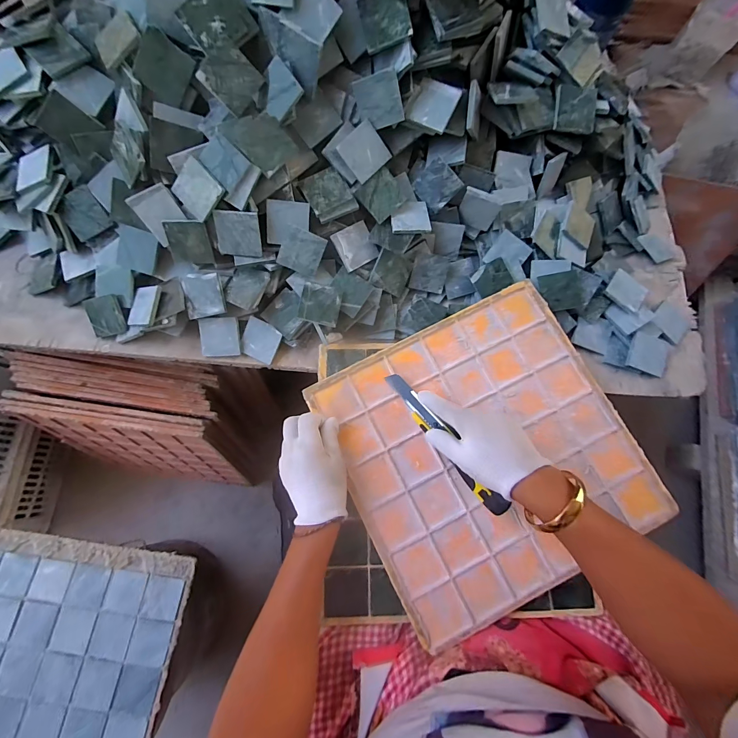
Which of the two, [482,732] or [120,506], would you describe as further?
[120,506]

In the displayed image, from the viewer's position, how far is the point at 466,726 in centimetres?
23.7

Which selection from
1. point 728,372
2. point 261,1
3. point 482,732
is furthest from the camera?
point 728,372

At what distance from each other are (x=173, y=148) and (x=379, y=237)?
0.816 feet

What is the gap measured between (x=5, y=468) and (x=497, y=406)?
0.96 m

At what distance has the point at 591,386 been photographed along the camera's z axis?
1.391ft

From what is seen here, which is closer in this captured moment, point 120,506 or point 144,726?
point 144,726

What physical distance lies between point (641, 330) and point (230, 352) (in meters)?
0.55

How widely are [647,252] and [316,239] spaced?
0.48 metres

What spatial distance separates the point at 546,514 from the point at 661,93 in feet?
2.98

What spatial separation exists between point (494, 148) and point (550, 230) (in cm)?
12.8

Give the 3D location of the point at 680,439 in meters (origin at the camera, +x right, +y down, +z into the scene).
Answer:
(0.802, 0.182, 0.891)

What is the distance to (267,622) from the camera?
324 mm

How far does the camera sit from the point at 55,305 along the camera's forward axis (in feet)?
1.56

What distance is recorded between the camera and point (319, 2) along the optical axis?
1.138 ft

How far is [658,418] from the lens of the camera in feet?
3.02

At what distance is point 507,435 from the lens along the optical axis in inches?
13.03

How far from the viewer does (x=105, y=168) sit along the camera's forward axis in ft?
1.33

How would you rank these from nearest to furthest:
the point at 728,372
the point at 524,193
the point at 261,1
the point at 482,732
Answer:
the point at 482,732 < the point at 261,1 < the point at 524,193 < the point at 728,372

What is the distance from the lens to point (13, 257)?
1.626ft

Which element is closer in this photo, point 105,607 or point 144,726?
point 144,726

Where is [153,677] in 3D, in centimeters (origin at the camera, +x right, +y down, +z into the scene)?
(-27.7, 39.7, 44.4)

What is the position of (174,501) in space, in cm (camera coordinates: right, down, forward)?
(-48.2, 32.7, 85.4)
